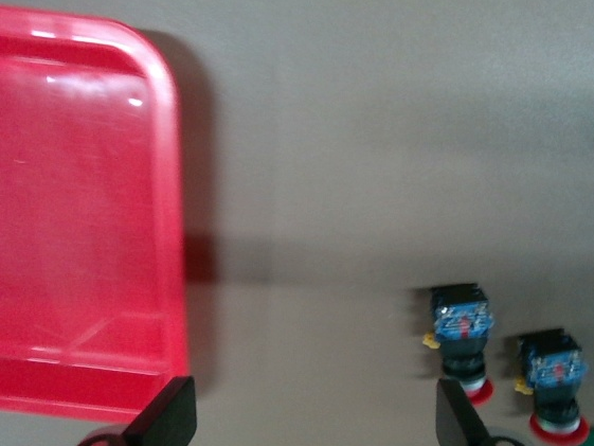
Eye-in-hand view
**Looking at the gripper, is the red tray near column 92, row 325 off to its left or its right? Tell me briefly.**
The red tray? left.

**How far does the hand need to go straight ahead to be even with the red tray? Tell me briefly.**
13.6 centimeters or so.

